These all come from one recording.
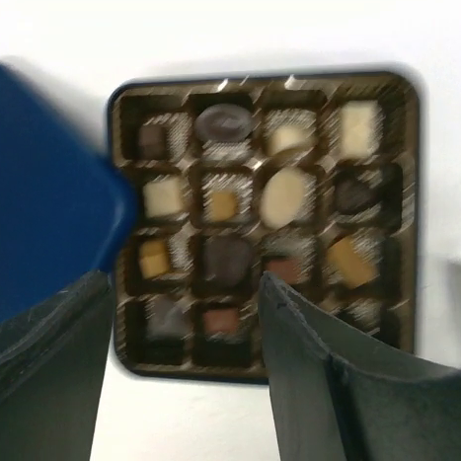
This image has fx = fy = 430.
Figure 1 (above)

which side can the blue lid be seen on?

Left

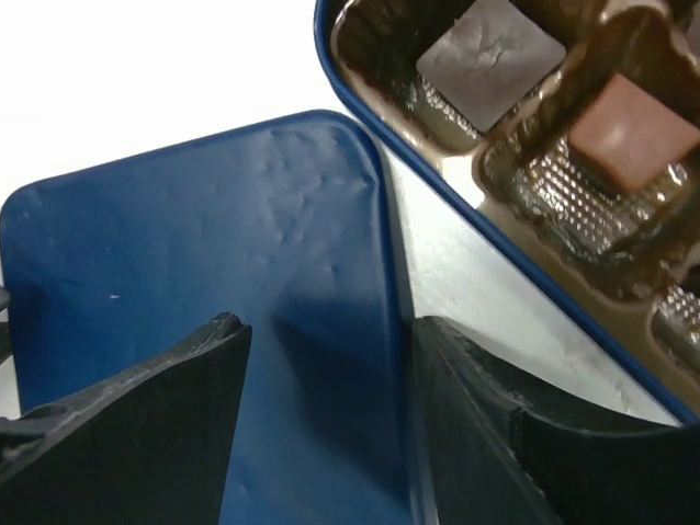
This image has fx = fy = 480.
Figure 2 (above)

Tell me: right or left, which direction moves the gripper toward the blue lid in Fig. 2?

Left

